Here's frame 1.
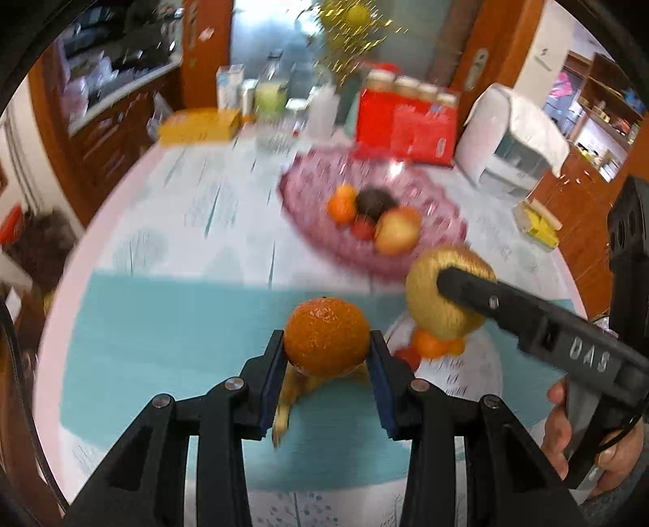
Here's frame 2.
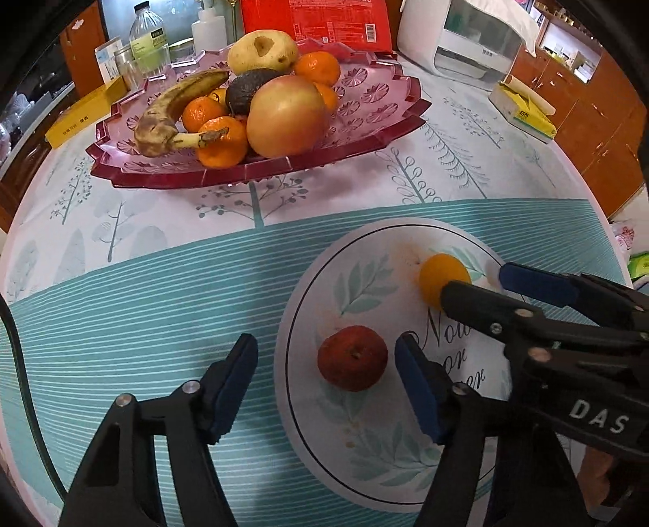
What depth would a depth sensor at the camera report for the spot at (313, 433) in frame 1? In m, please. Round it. 0.21
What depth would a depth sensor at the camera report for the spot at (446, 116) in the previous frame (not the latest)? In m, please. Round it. 0.45
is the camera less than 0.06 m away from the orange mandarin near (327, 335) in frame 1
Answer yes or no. no
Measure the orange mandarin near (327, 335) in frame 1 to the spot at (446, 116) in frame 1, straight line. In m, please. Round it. 0.61
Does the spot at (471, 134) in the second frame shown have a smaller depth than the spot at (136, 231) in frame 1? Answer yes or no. yes
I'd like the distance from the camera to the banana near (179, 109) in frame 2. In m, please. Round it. 0.16
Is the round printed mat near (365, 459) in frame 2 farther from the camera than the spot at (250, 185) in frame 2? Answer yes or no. no
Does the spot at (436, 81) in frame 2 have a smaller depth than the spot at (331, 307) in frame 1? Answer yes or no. no
